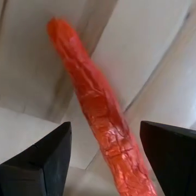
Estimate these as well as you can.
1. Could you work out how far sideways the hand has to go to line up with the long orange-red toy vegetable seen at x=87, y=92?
Just about 12 mm left.
